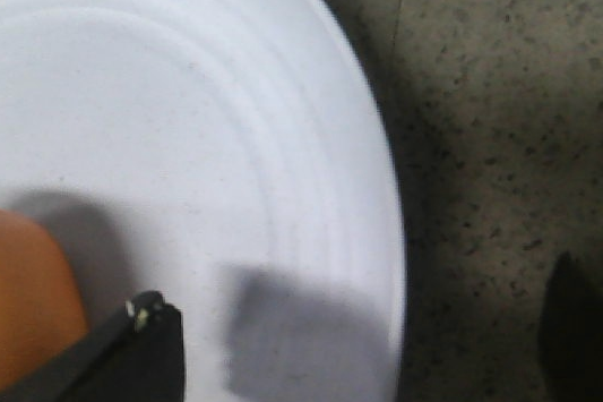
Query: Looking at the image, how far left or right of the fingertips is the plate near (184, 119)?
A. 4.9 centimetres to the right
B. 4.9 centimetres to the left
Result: B
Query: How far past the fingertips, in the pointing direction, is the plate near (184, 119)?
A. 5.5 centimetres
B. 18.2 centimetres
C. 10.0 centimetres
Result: A
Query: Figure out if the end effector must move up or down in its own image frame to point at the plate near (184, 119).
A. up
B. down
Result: A
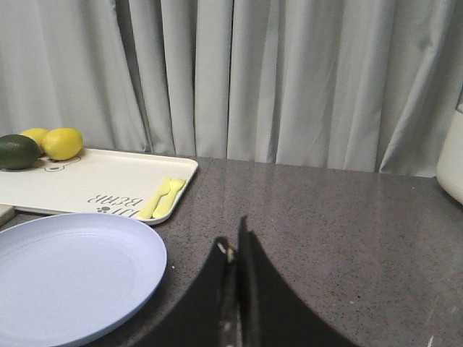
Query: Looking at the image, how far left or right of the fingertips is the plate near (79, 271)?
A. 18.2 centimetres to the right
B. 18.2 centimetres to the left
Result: B
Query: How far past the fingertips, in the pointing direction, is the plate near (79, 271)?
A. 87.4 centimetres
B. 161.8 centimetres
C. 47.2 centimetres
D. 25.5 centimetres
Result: D
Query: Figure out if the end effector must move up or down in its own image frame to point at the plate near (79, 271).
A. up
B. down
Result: B
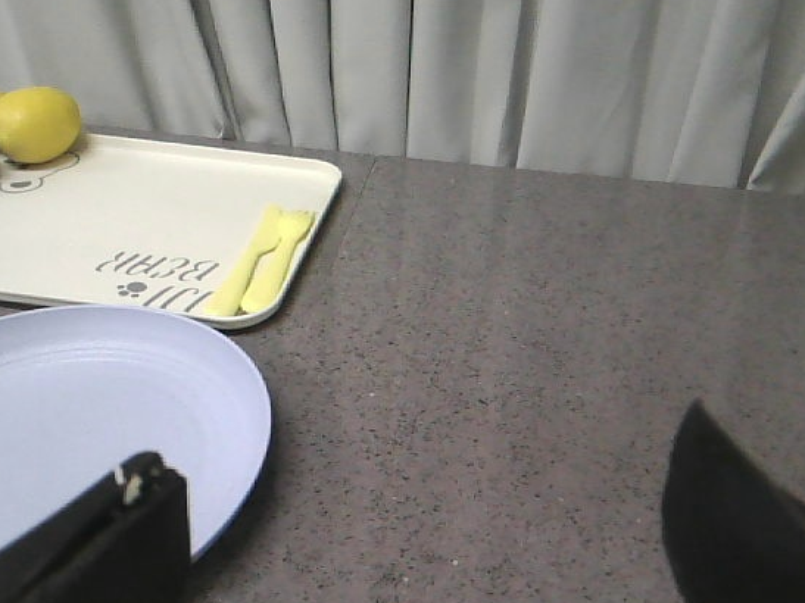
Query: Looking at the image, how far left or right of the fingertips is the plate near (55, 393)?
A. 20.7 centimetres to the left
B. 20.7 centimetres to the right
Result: A
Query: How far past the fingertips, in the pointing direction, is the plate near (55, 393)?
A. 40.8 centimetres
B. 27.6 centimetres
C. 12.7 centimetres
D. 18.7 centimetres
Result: B
